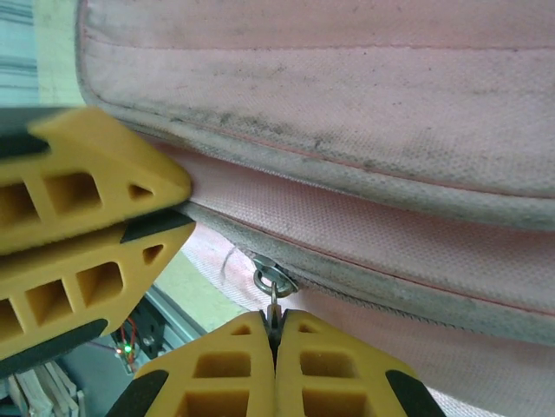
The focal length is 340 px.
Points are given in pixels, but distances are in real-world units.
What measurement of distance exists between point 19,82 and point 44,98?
0.05 m

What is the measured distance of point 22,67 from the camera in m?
0.50

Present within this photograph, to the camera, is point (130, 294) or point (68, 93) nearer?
point (130, 294)

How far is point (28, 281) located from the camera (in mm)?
68

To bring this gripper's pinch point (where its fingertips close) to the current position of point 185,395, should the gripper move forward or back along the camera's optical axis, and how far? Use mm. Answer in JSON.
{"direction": "back", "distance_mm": 36}

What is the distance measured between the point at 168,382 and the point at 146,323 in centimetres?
40.7

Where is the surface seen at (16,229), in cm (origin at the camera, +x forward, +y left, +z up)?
(6.7, 5.2, -0.4)

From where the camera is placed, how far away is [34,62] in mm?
507

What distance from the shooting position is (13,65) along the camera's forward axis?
49.3 centimetres

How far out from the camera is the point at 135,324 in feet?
1.44

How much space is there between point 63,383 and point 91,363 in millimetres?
115

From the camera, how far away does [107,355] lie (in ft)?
1.81

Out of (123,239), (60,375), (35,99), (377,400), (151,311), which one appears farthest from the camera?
(60,375)

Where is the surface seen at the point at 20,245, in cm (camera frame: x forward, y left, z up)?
(6.7, 5.2, -0.8)

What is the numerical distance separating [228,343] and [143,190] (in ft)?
0.14

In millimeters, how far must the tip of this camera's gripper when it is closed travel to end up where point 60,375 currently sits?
786

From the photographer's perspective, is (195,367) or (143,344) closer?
(195,367)

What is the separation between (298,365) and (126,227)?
0.175 ft

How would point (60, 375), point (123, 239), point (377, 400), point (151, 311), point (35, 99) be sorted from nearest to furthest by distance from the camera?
point (377, 400) < point (123, 239) < point (151, 311) < point (35, 99) < point (60, 375)

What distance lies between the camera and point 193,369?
6.4 centimetres

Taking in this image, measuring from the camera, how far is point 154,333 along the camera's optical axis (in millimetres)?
414

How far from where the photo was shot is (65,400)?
0.65 meters

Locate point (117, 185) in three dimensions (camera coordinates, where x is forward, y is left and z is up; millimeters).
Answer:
(81, 39, 5)

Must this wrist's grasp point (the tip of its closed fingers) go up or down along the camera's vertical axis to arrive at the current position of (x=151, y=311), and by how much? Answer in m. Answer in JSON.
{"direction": "down", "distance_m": 0.091}

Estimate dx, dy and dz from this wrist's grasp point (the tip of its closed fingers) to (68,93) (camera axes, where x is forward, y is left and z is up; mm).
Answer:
(348, 279, 186)

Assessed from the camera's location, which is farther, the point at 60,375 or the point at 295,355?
the point at 60,375
